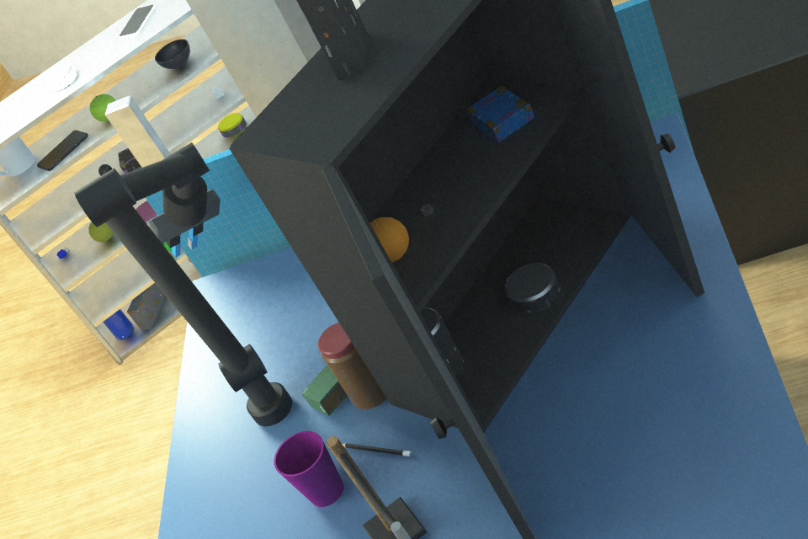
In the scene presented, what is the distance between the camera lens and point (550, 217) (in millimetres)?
2008

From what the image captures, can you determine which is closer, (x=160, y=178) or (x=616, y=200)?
(x=160, y=178)

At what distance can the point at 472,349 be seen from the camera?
73.17 inches

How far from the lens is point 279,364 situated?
2034mm

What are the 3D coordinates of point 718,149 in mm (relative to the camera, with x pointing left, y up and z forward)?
(-708, 270, 2619)

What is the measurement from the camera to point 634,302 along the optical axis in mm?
1812

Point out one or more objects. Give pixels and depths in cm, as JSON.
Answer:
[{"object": "can", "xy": [532, 287], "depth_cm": 185.4}, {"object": "box", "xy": [500, 114], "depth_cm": 176.0}]

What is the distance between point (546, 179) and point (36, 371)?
7.394ft

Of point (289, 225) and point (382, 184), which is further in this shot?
point (382, 184)

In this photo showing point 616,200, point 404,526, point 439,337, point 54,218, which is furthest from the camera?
point 54,218

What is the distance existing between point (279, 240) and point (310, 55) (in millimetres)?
787

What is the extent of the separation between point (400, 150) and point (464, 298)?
1.030 feet

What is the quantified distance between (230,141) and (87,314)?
2.217 feet

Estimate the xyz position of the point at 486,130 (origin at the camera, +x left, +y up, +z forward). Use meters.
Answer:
(-0.126, 0.212, 1.778)

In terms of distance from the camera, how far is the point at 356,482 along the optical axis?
158.7cm

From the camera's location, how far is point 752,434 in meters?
1.563

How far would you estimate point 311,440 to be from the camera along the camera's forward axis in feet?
5.755

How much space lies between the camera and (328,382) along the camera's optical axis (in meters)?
1.895
